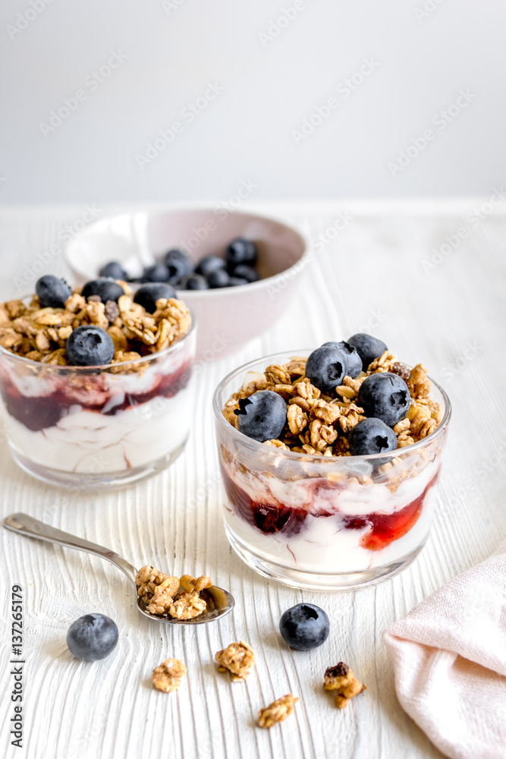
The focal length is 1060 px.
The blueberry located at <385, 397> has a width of 1.7 cm.
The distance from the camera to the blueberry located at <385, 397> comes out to 34.2 cm.
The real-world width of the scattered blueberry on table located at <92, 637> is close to 1.7 cm.
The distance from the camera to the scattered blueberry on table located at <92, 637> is 33.5 cm.
